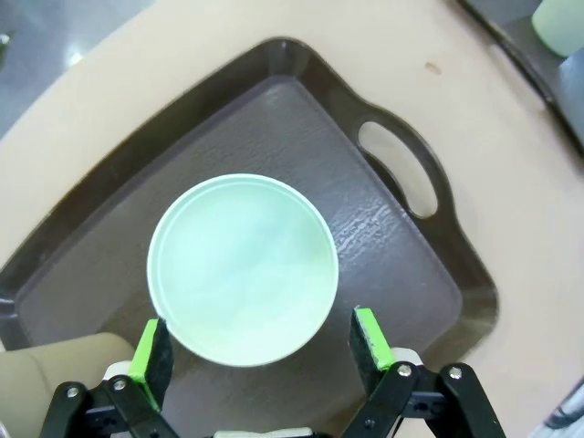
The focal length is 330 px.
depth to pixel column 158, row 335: 4.8 inches.
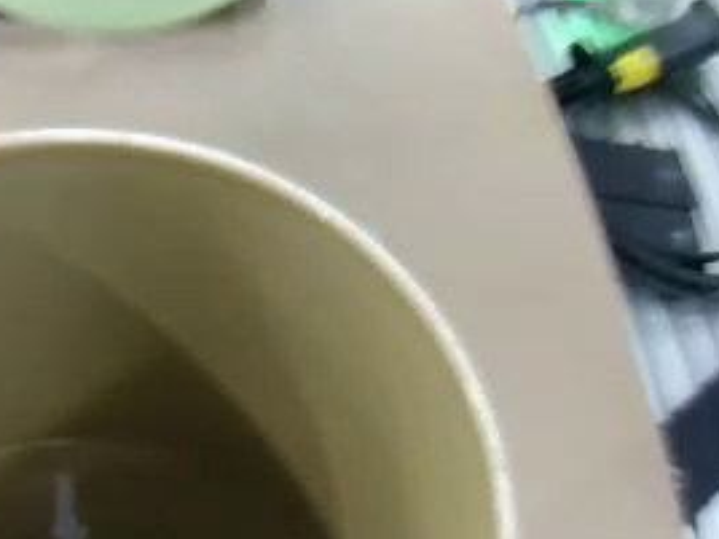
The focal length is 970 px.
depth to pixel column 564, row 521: 16.3 inches.
